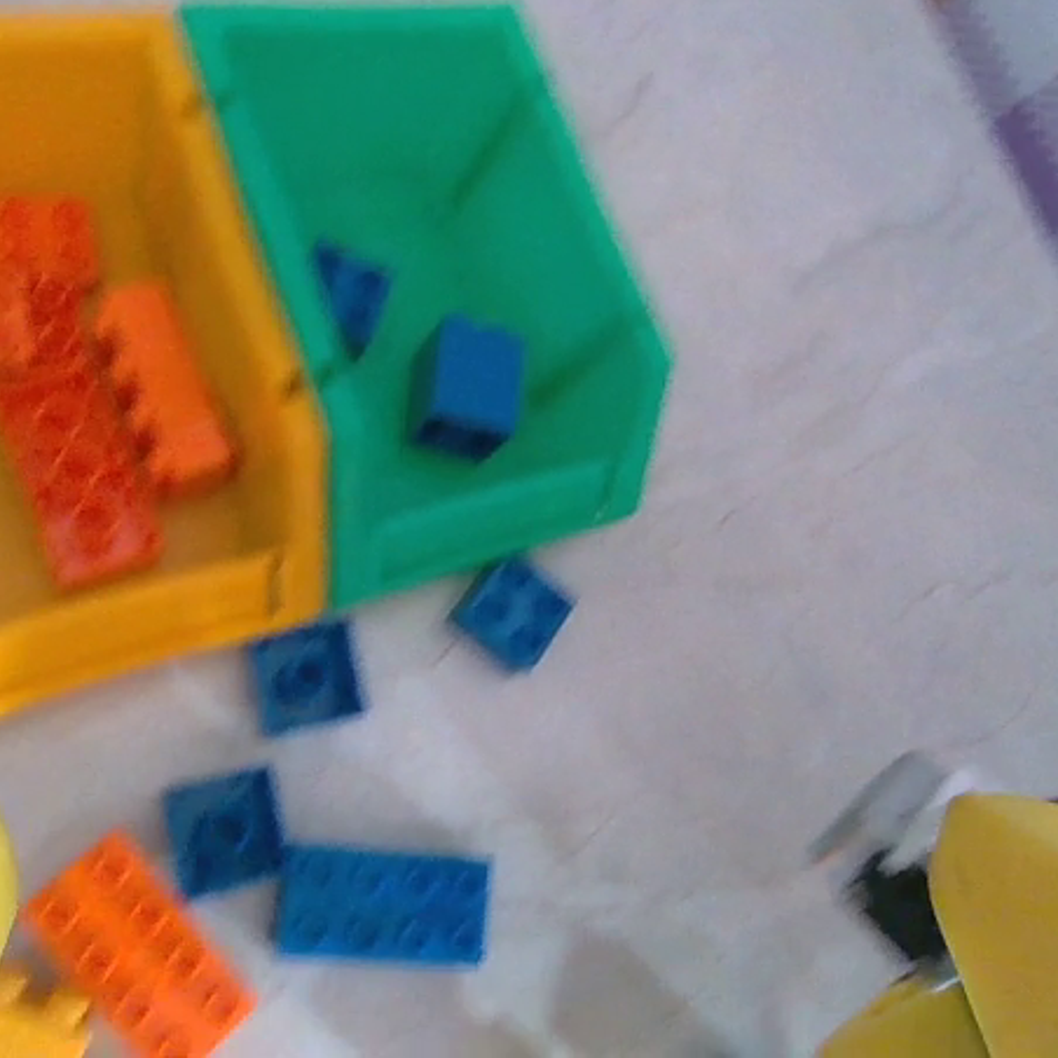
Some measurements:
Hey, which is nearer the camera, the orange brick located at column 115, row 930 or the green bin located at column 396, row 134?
the orange brick
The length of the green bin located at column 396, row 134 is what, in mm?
183 mm
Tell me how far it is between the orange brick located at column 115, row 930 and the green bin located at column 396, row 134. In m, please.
0.283 m
